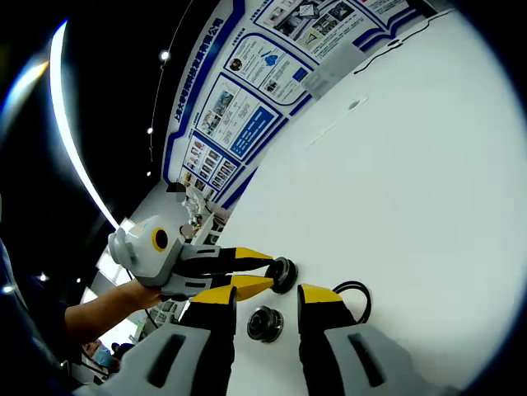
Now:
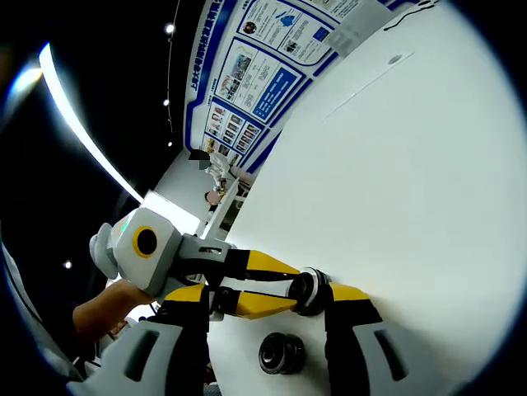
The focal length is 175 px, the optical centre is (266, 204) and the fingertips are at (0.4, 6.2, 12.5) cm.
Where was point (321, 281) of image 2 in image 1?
[290, 266]
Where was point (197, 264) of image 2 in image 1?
[196, 261]
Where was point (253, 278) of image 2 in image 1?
[240, 270]
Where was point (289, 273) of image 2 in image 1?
[265, 258]
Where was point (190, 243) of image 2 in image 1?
[189, 249]
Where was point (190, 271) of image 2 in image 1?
[191, 268]
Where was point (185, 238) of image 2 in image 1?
[184, 246]
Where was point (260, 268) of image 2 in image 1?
[244, 256]
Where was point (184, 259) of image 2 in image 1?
[184, 260]
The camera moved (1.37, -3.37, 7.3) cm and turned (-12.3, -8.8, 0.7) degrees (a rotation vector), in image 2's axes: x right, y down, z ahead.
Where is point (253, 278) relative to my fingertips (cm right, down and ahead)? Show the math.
Same point in image 1: (240, 270)
Lens distortion: small
With the camera's turn undone = (240, 270) rotated by (12.3, 8.8, -0.7) degrees = (268, 229)
Disparity in y = 229 - 278 = -49 px
Pixels from centre = 229 - 204 = 25 px
Depth = (focal length * move down - pixels from centre * move ahead) / disparity = (175 * (-3.37) - 25 * 7.3) / (-49) = (-589.75 - 182.5) / (-49) = -772.25 / (-49) = 15.8 cm
Right of the camera ~ -1.3 cm
Down from the camera ~ 7.2 cm
From the fingertips = (right, down, depth) - fingertips = (-1.3, 7.2, 15.8) - (0.4, 6.2, 12.5) = (-1.7, 1.0, 3.3) cm
Would the fingertips close on that exact spot? no
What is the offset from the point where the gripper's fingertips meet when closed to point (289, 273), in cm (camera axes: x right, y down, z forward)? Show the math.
Same point in image 1: (265, 258)
Lens distortion: small
With the camera's turn undone = (265, 258) rotated by (12.3, 8.8, -0.7) degrees = (292, 219)
Disparity in y = 219 - 273 = -54 px
Pixels from centre = 219 - 204 = 15 px
Depth = (focal length * move down - pixels from centre * move ahead) / disparity = (175 * (-3.37) - 15 * 7.3) / (-54) = (-589.75 - 109.5) / (-54) = -699.25 / (-54) = 12.9 cm
Right of the camera ~ 1.8 cm
Down from the camera ~ 5.5 cm
From the fingertips = (right, down, depth) - fingertips = (1.8, 5.5, 12.9) - (0.4, 6.2, 12.5) = (1.4, -0.7, 0.4) cm
Would the fingertips close on that exact spot? yes
